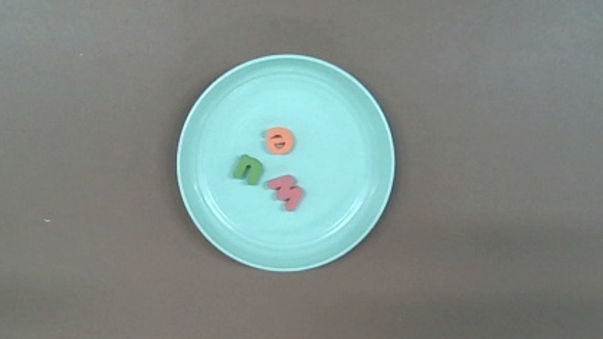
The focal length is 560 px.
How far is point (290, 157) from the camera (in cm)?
53.0
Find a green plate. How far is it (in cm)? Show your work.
Pixel: (229, 228)
Opposite edges: (177, 163), (394, 163)
Size in pixels = 394 − 177 = 217 px
Actual size ≈ 19.8 cm
Depth = focal length × actual size / size in pixels = 560 × 19.8 / 217 = 51.1 cm
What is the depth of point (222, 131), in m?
0.523
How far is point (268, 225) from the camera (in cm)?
54.5
